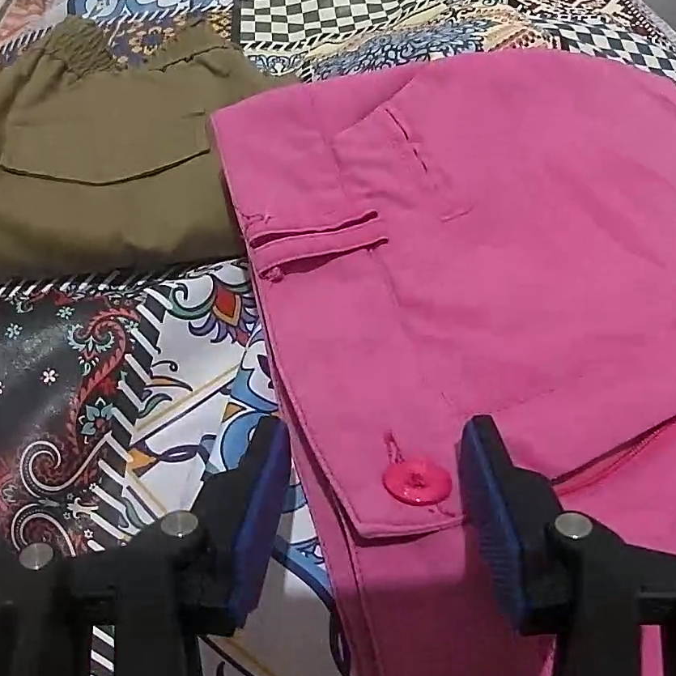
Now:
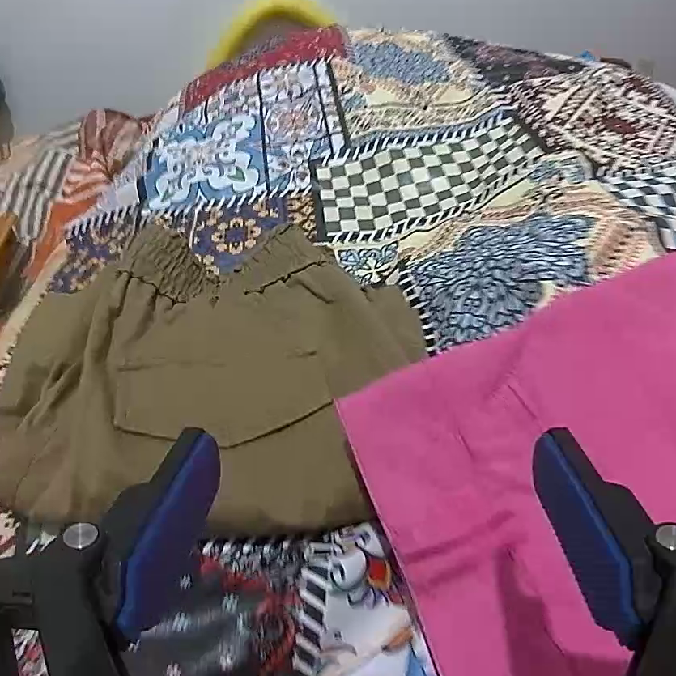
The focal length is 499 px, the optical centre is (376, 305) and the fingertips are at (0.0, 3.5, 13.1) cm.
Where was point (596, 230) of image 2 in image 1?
[497, 28]
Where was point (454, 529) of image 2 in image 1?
[311, 219]
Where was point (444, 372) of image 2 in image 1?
[322, 95]
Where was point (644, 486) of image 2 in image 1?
[523, 226]
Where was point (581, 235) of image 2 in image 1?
[481, 30]
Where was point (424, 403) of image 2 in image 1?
[298, 117]
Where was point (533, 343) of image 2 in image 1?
[416, 84]
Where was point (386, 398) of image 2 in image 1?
[260, 110]
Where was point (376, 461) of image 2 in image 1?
[242, 162]
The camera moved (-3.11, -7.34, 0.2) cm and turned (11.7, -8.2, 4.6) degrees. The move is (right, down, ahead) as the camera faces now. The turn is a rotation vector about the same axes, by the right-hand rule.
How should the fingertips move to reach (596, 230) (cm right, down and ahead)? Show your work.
In image 1: (497, 28)
Lens distortion: too large to triangulate
Estimated depth ≈ 27.5 cm
Right of the camera ≈ 13.1 cm
Down from the camera ≈ -4.5 cm
From the fingertips = (right, down, depth) - fingertips = (13.1, -4.5, 27.5) - (0.0, 3.5, 13.1) = (13.1, -8.0, 14.4) cm
Between the fingers? no
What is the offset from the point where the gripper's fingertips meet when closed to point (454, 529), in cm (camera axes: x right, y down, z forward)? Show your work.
In image 1: (311, 219)
Lens distortion: too large to triangulate
Estimated depth ≈ 16.7 cm
Right of the camera ≈ 2.8 cm
Down from the camera ≈ 8.1 cm
From the fingertips = (right, down, depth) - fingertips = (2.8, 8.1, 16.7) - (0.0, 3.5, 13.1) = (2.8, 4.6, 3.6) cm
Between the fingers? no
